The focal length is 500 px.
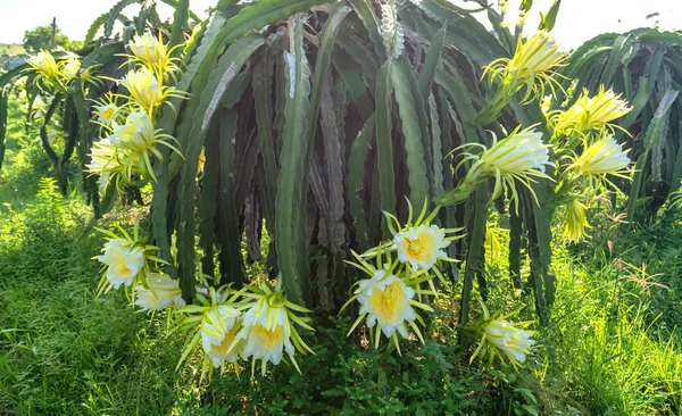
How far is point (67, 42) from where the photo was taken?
6012mm

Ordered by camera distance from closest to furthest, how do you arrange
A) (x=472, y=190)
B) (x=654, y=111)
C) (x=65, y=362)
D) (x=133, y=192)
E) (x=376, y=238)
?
(x=472, y=190) → (x=376, y=238) → (x=65, y=362) → (x=133, y=192) → (x=654, y=111)

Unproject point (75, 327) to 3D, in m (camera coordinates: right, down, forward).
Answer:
(-0.86, 0.39, 1.61)

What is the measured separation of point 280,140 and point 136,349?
0.84 meters

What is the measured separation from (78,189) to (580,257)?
2896 millimetres

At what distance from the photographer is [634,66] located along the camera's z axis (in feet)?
7.93

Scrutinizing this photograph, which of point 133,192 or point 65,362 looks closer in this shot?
point 65,362

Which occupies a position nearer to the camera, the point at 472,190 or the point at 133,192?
the point at 472,190

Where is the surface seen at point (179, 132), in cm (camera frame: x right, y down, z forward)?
(-32, -15, 100)

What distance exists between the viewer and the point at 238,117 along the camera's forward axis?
3.99 ft

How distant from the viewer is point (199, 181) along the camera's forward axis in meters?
1.41

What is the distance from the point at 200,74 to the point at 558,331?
1.19 meters

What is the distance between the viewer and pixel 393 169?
3.45ft

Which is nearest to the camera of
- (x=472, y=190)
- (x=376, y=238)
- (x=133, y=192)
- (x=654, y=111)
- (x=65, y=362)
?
(x=472, y=190)

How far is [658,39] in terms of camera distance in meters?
2.21

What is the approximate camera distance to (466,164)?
3.76 ft

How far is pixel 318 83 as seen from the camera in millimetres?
1016

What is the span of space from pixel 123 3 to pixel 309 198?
145 centimetres

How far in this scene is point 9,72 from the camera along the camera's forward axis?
2.00 m

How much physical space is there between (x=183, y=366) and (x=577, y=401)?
1.09m

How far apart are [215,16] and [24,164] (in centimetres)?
327

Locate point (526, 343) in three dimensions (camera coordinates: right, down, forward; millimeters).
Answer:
(395, 289, 1060)

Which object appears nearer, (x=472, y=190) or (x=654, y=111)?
(x=472, y=190)
